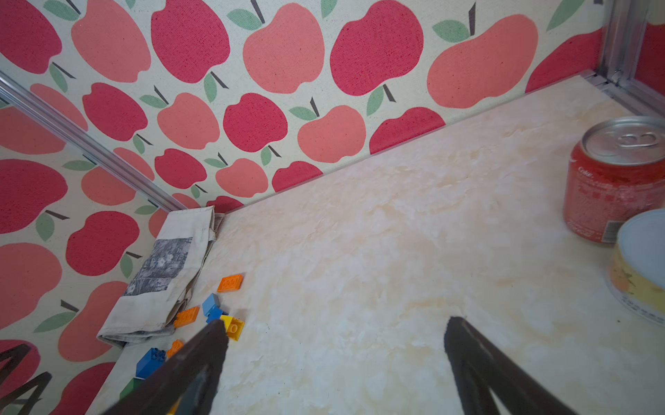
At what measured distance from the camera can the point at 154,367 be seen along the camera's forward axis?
0.49 m

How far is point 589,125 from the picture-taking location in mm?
346

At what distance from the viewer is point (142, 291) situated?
618 millimetres

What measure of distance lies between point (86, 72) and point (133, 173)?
0.980 ft

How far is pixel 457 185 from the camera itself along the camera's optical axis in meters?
0.40

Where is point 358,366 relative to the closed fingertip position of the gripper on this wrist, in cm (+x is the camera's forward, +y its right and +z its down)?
(21.1, 3.1, 15.4)

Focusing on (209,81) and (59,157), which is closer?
(209,81)

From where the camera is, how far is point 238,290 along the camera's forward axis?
52.8 cm

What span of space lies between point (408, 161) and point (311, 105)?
0.871 ft

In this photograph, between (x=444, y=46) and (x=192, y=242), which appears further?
(x=192, y=242)

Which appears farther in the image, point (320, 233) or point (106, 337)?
point (106, 337)

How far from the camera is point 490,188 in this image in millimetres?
366

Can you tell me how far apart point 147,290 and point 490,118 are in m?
0.90

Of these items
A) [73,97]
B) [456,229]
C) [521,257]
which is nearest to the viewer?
[521,257]

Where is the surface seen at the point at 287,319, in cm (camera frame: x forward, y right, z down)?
(40.9, -8.1, 19.5)

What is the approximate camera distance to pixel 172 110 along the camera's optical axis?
0.62 m

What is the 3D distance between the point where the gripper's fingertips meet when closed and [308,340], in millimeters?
314

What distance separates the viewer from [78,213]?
2.158 feet

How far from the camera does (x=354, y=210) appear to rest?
0.49 metres

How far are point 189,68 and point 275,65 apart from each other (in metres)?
0.21

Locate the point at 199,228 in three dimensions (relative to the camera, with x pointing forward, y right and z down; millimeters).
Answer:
(729, -423, 81)

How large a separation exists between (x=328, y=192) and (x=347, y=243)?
0.562ft

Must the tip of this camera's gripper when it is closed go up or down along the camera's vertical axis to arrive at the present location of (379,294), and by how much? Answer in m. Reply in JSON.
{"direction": "down", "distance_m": 0.083}

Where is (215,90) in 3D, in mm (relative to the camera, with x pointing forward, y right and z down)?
(571, -291, -253)

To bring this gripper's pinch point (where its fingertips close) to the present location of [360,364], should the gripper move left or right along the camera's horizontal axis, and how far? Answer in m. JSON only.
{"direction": "right", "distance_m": 0.034}

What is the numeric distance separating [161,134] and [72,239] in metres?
0.35

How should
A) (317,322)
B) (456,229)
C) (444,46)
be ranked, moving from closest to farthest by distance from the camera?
(456,229) < (317,322) < (444,46)
